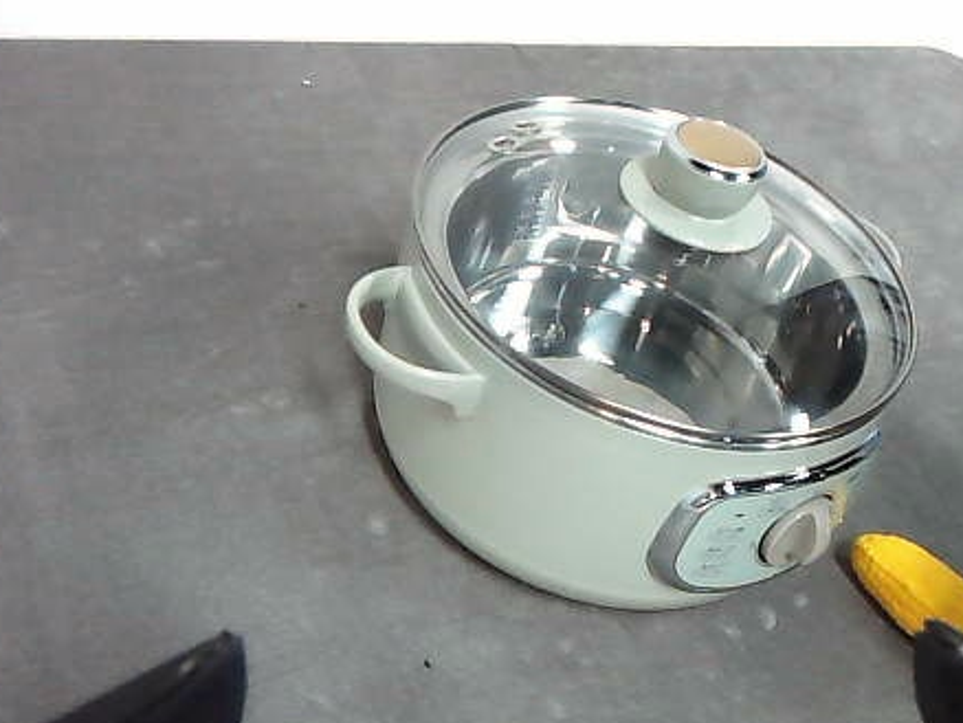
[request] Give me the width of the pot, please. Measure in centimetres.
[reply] 22.0 centimetres
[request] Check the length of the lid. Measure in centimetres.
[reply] 24.1 centimetres
